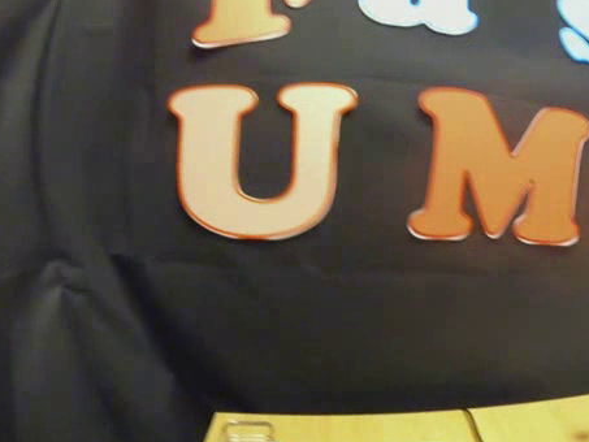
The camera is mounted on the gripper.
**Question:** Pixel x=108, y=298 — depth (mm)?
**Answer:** 824 millimetres

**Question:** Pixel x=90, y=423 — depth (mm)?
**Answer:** 726 millimetres

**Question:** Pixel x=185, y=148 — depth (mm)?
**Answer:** 761 millimetres

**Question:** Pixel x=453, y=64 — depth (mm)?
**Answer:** 677 millimetres

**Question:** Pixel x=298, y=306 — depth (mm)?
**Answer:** 768 millimetres

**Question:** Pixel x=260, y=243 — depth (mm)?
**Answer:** 764 millimetres

